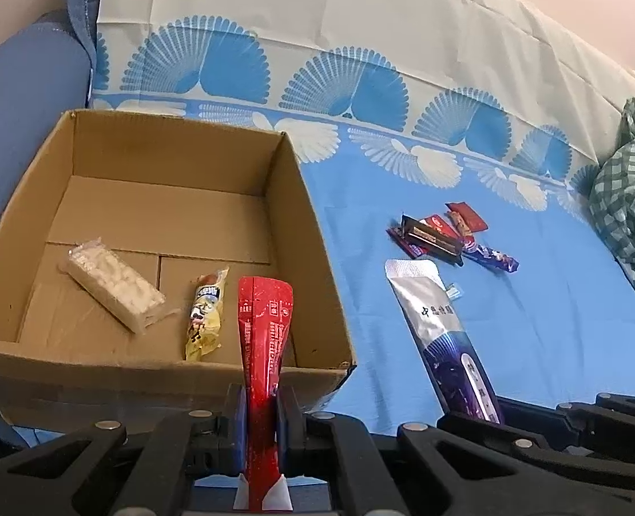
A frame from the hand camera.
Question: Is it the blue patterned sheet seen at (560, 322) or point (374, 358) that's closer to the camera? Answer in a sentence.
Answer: Weighing the blue patterned sheet seen at (560, 322) against point (374, 358) for camera distance, the nearer is point (374, 358).

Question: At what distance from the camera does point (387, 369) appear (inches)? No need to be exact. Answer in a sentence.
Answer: Relative to the camera, point (387, 369) sits at a depth of 18 inches.

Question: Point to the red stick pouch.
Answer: (265, 333)

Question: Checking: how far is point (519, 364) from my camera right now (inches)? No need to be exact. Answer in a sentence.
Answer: From where the picture was taken, point (519, 364) is about 22 inches away.

